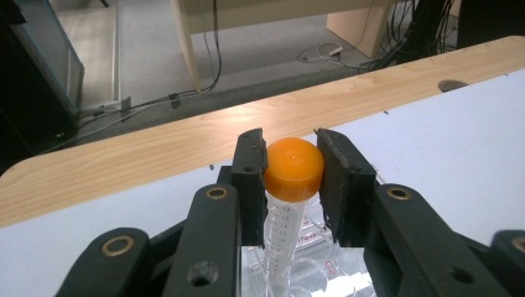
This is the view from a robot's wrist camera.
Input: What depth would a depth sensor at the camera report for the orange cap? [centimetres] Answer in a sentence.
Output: The depth at the orange cap is 8.2 cm.
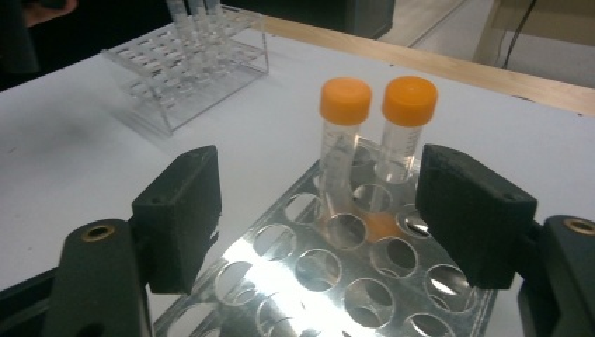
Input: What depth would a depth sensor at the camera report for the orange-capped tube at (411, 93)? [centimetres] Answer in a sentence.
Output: The depth at the orange-capped tube at (411, 93) is 12.1 cm.
